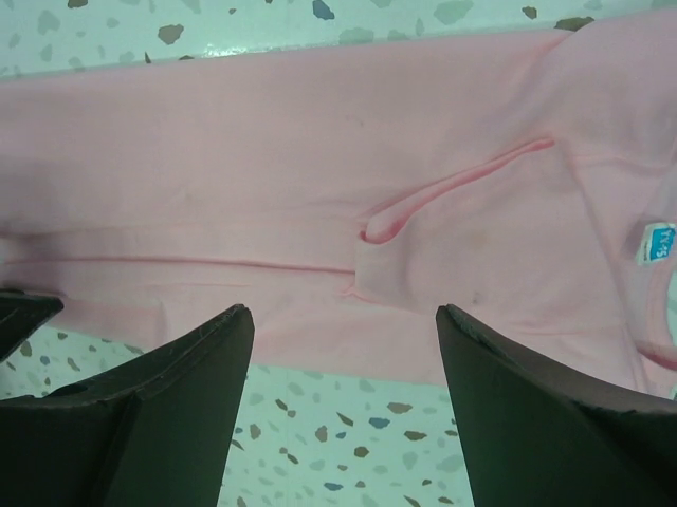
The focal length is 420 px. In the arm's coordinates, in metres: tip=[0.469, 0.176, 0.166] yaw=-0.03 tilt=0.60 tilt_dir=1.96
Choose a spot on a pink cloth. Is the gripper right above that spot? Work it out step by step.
Pink cloth: at (342, 190)
Spot straight below the gripper: (404, 216)
Gap right in the image ≈ -0.045 m
Gap up in the image ≈ 0.016 m
Image right, in the arm's axes = (cos(yaw), sin(yaw)) = (cos(-0.03), sin(-0.03)) = (1.000, -0.030)
Image up, in the arm's axes = (-sin(yaw), cos(yaw)) = (0.030, 1.000)
Move = gap right · image right + gap up · image up = -0.045 · (1.000, -0.030) + 0.016 · (0.030, 1.000) = (-0.045, 0.017) m
New position = tip + move = (0.469, 0.176) + (-0.045, 0.017) = (0.424, 0.193) m
Length of the move = √((-0.045)² + 0.017²) = 0.048 m
Lined up (within 0.02 m)? 0.048 ≥ 0.02, so no
